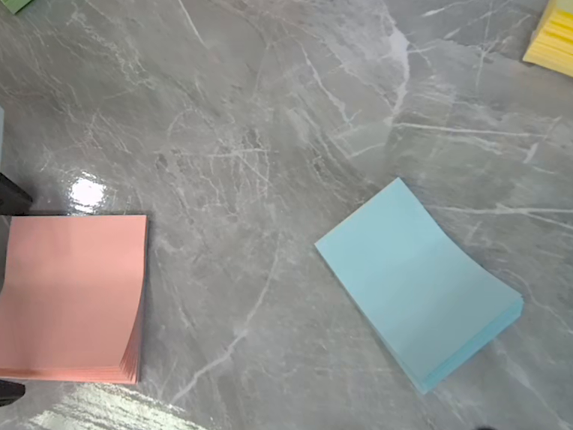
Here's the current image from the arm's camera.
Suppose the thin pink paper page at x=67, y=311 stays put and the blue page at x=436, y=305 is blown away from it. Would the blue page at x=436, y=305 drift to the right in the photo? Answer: yes
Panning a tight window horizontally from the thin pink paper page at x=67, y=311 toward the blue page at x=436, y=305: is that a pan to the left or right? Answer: right
